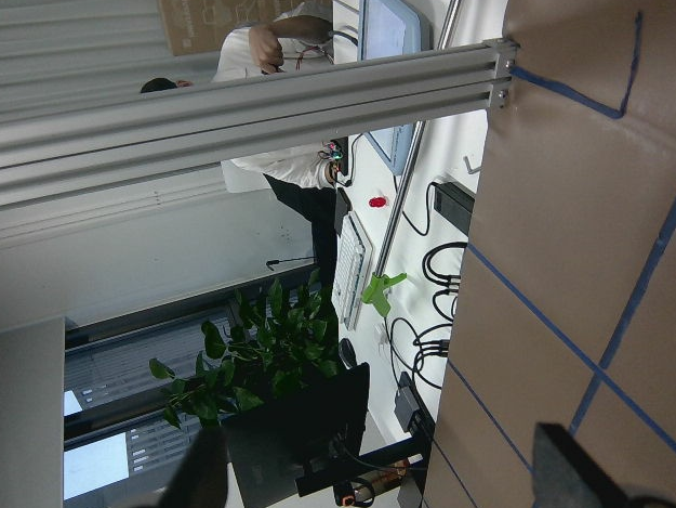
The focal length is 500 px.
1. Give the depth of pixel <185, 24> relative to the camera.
248.8 cm.
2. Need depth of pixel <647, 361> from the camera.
45.1 cm.
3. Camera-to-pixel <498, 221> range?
60.3 cm.
